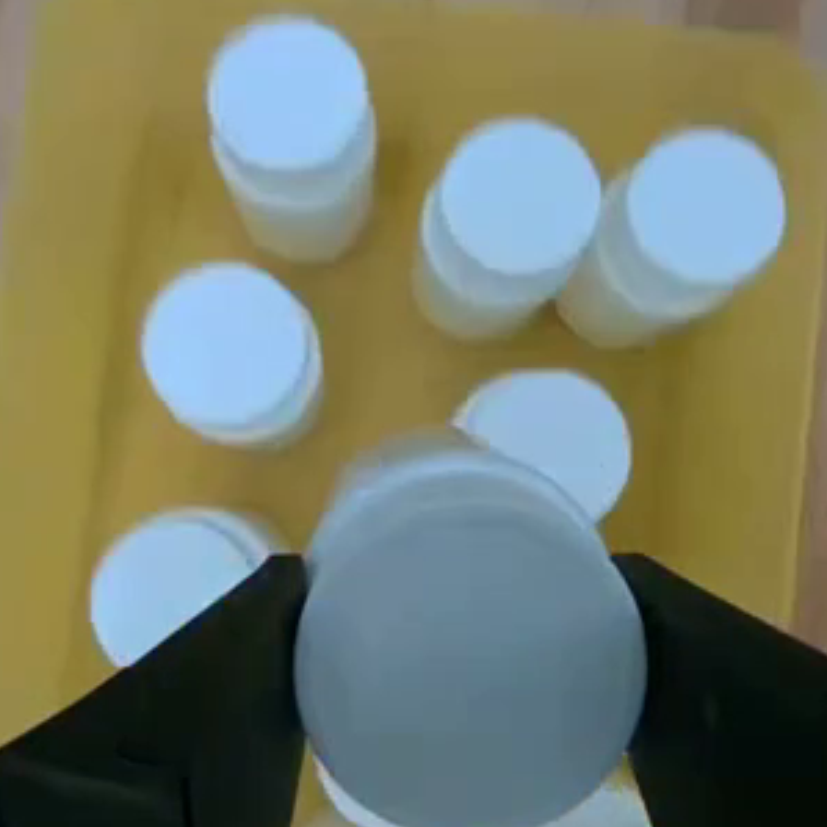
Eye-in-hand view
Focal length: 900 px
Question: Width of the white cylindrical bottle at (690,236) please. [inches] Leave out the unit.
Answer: 1.4

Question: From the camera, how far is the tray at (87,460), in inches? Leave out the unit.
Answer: 10.2

